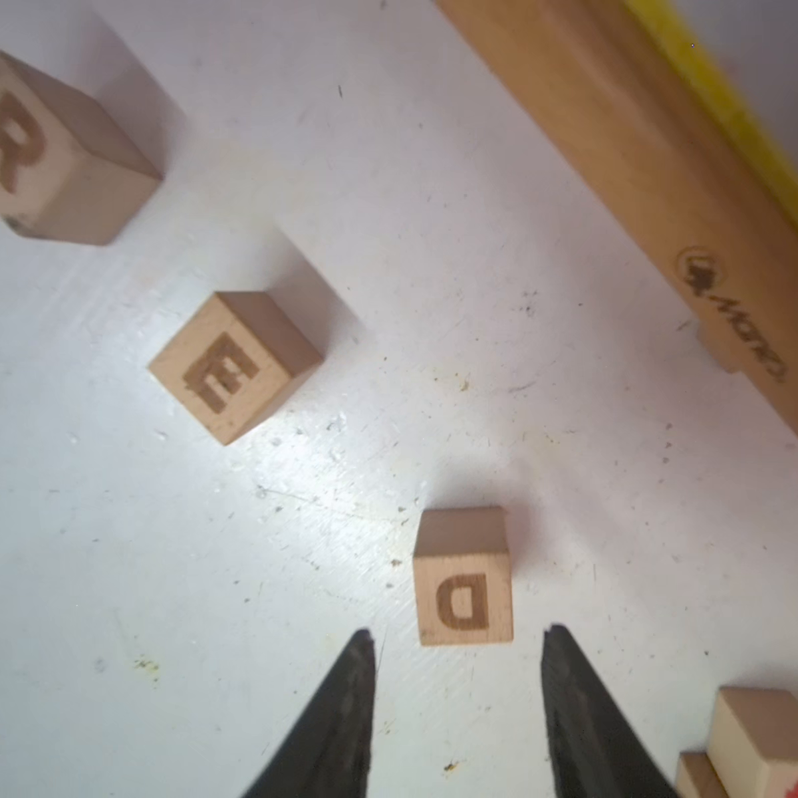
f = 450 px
In gripper coordinates, the offset from the fingertips to the wooden stand at [745, 276] is 6.0 centimetres right, 6.6 centimetres up and 3.6 centimetres forward.
